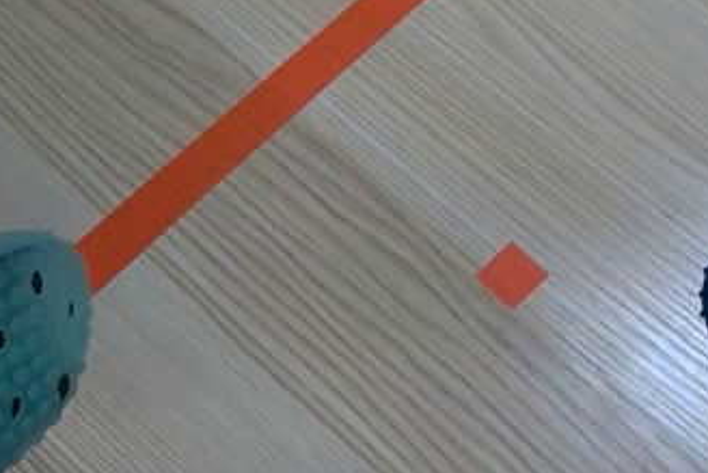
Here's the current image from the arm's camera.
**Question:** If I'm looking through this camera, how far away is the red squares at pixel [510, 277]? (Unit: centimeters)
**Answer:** 31.5

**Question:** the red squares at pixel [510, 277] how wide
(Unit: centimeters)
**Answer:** 2.0

